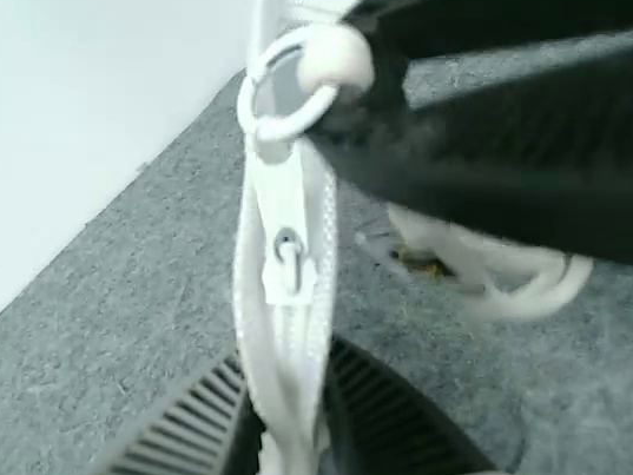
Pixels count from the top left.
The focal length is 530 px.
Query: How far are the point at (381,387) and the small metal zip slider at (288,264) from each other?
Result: About 1.1 inches
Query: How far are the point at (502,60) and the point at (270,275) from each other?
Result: About 11.1 inches
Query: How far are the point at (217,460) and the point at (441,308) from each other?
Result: About 7.3 inches
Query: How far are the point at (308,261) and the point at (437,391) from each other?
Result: About 6.3 inches
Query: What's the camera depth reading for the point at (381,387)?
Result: About 3.9 inches
